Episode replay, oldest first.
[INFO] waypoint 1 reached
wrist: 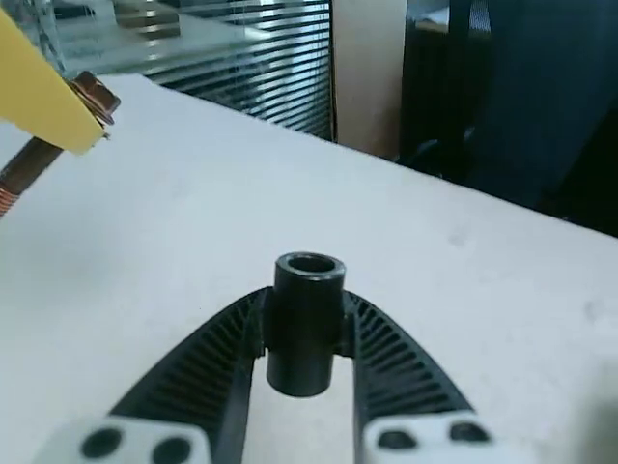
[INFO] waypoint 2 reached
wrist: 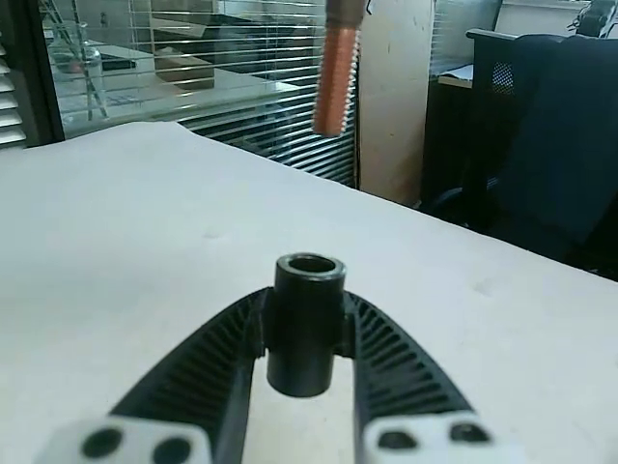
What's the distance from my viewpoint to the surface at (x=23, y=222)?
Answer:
Around 44.4 cm.
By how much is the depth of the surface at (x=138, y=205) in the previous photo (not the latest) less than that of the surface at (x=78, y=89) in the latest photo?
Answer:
39.8 cm.
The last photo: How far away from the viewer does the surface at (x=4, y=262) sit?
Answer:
Around 37.9 cm.
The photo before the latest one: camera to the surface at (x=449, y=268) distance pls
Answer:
Around 33.4 cm.
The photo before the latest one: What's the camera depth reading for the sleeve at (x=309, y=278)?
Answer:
Around 11.6 cm.
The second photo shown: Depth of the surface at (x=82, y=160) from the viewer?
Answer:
Around 61.2 cm.
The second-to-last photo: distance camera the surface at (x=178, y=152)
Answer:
Around 50.8 cm.
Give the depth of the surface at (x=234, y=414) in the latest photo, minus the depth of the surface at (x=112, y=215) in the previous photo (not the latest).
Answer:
-29.6 cm.
